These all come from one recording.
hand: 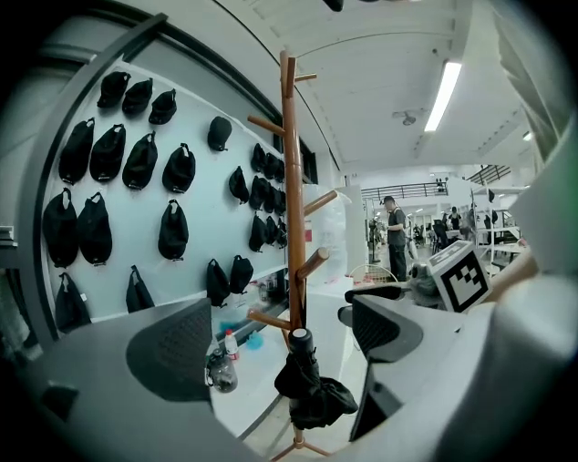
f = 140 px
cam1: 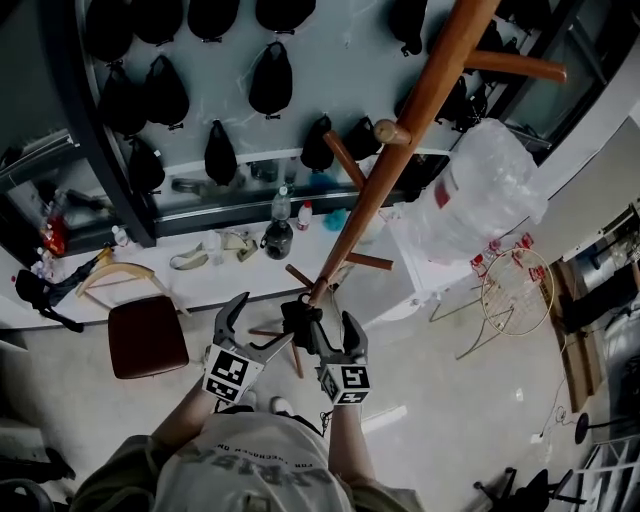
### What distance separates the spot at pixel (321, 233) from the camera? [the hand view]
611 millimeters

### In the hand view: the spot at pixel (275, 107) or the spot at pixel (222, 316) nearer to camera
the spot at pixel (222, 316)

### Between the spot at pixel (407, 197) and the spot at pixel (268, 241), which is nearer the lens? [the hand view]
the spot at pixel (268, 241)

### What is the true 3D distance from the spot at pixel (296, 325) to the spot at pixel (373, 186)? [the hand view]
7963 millimeters

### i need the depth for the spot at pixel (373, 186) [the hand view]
6354 millimeters

